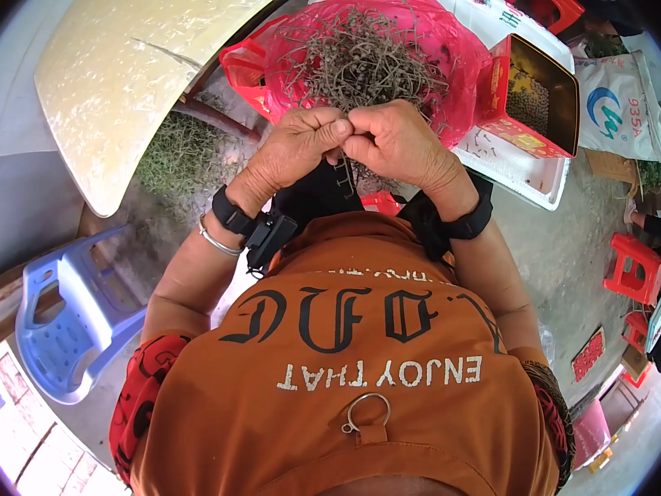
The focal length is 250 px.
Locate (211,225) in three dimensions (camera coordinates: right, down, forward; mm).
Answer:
(-128, -25, 253)

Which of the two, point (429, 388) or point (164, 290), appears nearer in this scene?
point (429, 388)

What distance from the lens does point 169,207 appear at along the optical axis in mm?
971

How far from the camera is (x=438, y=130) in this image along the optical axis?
1.120 feet

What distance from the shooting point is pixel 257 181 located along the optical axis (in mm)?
242

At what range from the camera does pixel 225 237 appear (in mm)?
258

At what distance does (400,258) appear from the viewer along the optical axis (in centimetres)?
27.2

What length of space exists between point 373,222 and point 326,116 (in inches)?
6.77

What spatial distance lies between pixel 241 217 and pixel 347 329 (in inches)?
6.26

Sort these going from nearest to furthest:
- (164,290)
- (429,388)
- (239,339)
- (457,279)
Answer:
(429,388) → (239,339) → (164,290) → (457,279)

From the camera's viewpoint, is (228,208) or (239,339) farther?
(228,208)

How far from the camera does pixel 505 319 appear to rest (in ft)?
0.695

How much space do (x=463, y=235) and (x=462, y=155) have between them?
216 millimetres

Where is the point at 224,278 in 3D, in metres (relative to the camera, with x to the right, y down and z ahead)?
(-0.126, 0.036, 0.284)

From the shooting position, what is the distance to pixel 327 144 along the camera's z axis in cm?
23.0

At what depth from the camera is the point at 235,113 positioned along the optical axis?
32.79 inches

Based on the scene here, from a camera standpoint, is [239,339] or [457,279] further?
[457,279]

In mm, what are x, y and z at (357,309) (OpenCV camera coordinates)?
(21, 47, 190)

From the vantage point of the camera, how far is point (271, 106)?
369mm

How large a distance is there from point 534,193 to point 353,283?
0.427 m

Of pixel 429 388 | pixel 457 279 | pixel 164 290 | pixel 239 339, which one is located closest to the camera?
pixel 429 388

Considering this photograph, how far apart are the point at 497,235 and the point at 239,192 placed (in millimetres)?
277

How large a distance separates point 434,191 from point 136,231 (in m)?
1.328
